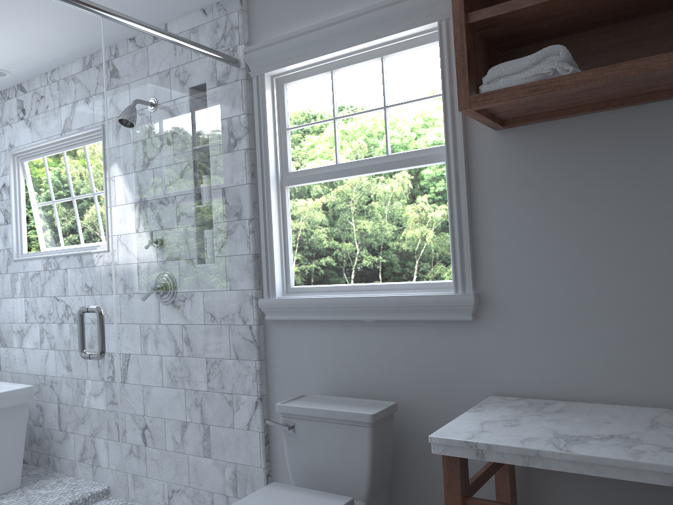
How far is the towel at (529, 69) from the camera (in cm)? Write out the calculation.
Opposite edges: (478, 87), (578, 66)
Physical span ≈ 31.5 cm
Apparent span = √((578 - 478)² + (87 - 66)²) = 102 px
Focal length ≈ 580 px
Depth = focal length · physical span / apparent span = 580 · 31.5 / 102 = 179.1 cm
